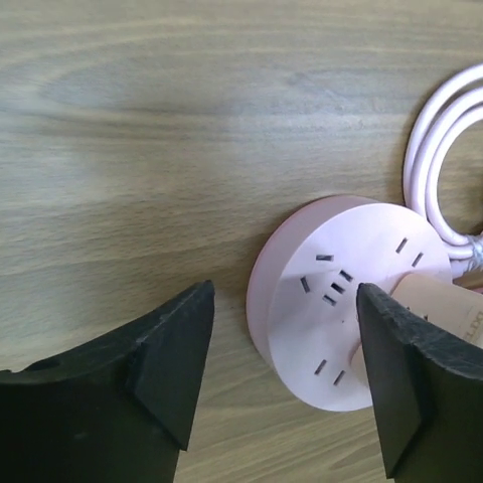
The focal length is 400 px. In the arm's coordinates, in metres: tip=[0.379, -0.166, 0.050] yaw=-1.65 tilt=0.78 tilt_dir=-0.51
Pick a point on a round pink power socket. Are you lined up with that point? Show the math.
Round pink power socket: pixel (328, 303)
Where the gripper would land if it went straight down: (277, 283)
Offset right in the picture ≈ 0.023 m
Offset up in the picture ≈ -0.011 m
Picture right, in the arm's axes = (cos(yaw), sin(yaw)) = (cos(-1.65), sin(-1.65)) = (-0.079, -0.997)
Picture up, in the arm's axes = (-sin(yaw), cos(yaw)) = (0.997, -0.079)
Move = offset right * picture right + offset up * picture up = 0.023 * (-0.079, -0.997) + (-0.011) * (0.997, -0.079) = (-0.013, -0.022) m
Goal = tip + move = (0.379, -0.166) + (-0.013, -0.022) = (0.366, -0.188) m
Length of the move = sqrt((-0.013)^2 + (-0.022)^2) = 0.026 m
Lined up (within 0.02 m)? 0.026 >= 0.02, so no
